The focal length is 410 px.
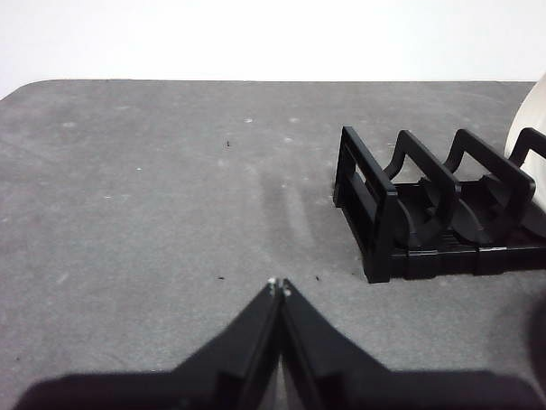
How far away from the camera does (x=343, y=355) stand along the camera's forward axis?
8.4cm

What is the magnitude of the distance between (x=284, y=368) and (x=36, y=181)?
386mm

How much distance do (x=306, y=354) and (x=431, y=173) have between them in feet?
0.849

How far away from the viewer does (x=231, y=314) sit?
273mm

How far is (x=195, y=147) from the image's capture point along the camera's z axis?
48.9cm

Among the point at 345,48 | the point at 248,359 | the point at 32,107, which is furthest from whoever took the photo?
the point at 345,48

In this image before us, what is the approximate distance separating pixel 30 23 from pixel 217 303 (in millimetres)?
629

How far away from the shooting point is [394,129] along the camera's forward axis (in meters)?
0.558

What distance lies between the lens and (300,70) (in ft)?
2.438

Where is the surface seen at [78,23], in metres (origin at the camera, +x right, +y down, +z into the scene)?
(-0.313, -0.291, 0.671)

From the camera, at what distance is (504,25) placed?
0.731 meters

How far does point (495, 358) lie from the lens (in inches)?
9.82

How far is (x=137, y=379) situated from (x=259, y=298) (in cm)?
6.0

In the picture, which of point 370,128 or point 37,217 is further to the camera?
point 370,128

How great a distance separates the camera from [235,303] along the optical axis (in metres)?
0.281

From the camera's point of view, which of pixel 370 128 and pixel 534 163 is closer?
pixel 534 163

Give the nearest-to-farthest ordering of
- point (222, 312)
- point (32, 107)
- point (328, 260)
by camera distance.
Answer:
point (222, 312)
point (328, 260)
point (32, 107)

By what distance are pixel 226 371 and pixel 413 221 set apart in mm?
308

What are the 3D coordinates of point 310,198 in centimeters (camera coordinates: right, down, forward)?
(3.7, -0.7, 40.2)

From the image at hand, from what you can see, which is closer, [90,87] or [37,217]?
[37,217]

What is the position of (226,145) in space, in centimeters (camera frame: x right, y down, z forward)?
(-5.7, -7.2, 49.7)

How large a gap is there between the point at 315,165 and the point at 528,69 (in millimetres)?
585

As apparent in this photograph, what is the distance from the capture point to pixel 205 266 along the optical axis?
12.25 inches
